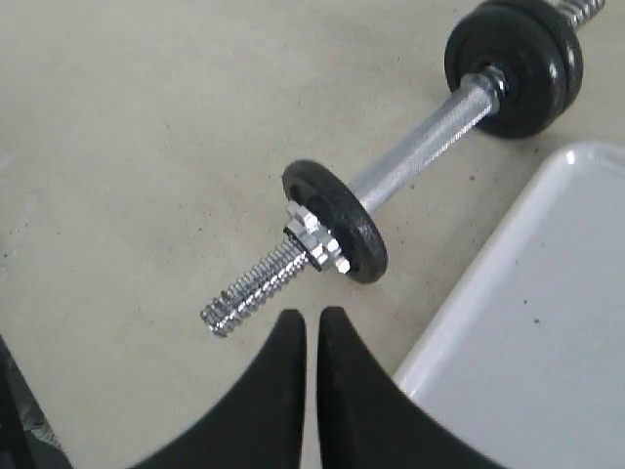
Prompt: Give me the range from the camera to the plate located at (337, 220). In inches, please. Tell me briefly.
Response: The distance from the camera to the plate located at (337, 220) is 11.4 inches.

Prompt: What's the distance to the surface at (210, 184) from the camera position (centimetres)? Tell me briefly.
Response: The z-distance from the camera to the surface at (210, 184) is 43.4 centimetres.

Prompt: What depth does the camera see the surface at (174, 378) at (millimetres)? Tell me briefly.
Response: From the lens, the surface at (174, 378) is about 345 millimetres away.

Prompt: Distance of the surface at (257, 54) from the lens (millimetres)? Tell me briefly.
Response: The distance from the camera to the surface at (257, 54) is 509 millimetres.

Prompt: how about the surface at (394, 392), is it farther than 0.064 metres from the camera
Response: Yes.

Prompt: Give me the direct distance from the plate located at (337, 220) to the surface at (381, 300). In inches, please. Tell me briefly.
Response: Going straight from the plate located at (337, 220) to the surface at (381, 300) covers 3.1 inches.

